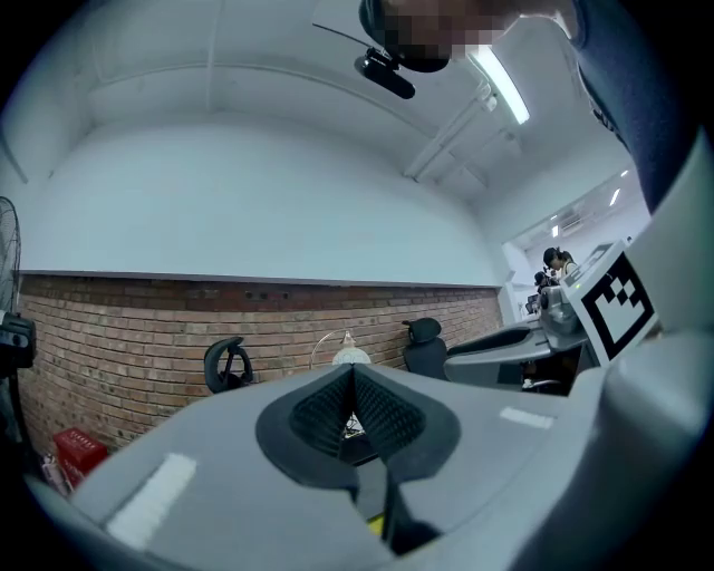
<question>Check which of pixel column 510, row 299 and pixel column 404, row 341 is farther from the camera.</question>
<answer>pixel column 510, row 299</answer>
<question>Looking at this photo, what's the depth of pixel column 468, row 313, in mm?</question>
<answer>approximately 1644 millimetres</answer>
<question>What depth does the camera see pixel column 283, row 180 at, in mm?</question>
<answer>approximately 873 millimetres</answer>
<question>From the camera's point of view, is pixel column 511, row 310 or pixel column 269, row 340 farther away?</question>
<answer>pixel column 511, row 310</answer>
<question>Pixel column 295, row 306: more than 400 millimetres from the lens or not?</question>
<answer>yes</answer>
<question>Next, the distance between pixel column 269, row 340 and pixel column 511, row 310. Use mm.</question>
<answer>approximately 3071 millimetres</answer>
